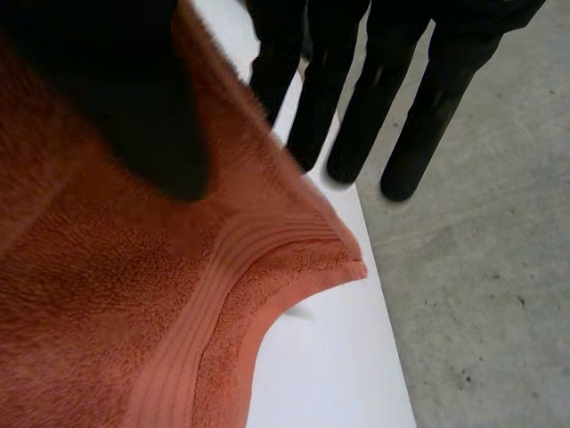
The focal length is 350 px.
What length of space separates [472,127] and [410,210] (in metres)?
0.165

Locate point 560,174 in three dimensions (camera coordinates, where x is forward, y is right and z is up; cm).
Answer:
(46.2, 37.1, 4.9)

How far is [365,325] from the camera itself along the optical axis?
15.96 inches

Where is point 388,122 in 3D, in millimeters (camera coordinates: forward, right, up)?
(649, 198, 164)

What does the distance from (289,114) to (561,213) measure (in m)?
0.371

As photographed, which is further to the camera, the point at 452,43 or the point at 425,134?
the point at 425,134

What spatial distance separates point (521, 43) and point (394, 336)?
0.511m

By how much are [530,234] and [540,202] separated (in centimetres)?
4.7

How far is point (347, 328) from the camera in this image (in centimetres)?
35.3

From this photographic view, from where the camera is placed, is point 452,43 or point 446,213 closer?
point 452,43

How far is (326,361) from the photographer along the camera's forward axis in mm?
288

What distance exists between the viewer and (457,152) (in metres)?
0.554

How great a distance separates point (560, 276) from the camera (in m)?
0.421

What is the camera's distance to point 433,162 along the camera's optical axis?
57.0cm

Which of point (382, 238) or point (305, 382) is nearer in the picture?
point (305, 382)

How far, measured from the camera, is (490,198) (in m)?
0.500

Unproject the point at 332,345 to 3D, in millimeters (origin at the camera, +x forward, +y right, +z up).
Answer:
(308, 45, -118)

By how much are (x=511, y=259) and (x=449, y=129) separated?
0.765ft

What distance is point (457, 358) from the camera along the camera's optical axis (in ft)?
1.465

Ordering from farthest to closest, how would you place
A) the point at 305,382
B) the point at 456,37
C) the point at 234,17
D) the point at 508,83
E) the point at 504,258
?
the point at 508,83 > the point at 504,258 > the point at 234,17 > the point at 305,382 > the point at 456,37

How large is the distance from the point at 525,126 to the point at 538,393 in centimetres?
35.8

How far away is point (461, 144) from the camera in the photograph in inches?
21.85

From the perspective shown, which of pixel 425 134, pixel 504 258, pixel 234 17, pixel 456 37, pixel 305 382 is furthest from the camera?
pixel 504 258
